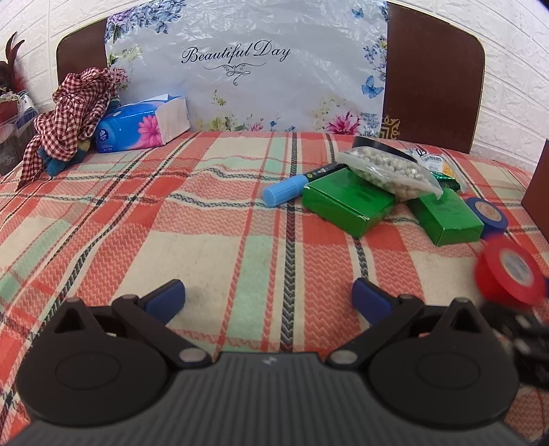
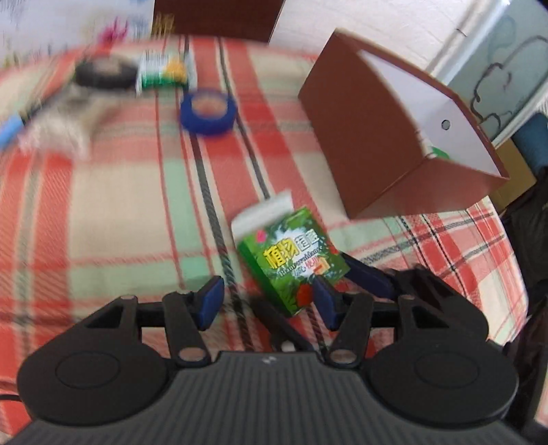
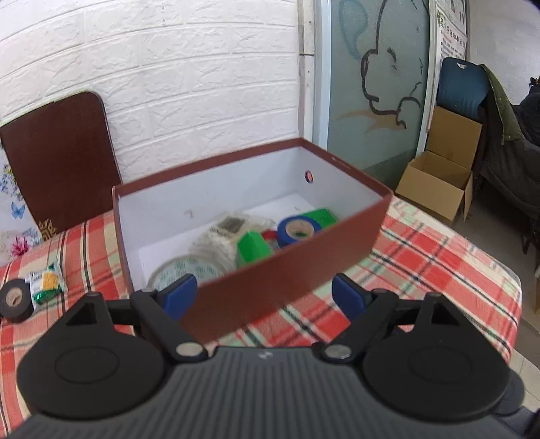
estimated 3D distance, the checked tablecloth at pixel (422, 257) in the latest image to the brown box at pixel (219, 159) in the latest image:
31.2 cm
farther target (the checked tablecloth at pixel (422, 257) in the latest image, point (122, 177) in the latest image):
point (122, 177) in the latest image
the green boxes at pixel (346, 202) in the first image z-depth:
18.2 cm
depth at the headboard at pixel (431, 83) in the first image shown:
31.2 cm
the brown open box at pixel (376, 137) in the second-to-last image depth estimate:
18.1 cm
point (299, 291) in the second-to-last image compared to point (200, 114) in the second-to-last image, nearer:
point (299, 291) in the second-to-last image
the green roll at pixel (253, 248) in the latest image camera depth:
26.1 cm
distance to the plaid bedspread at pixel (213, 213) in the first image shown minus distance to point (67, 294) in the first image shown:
7.3 cm
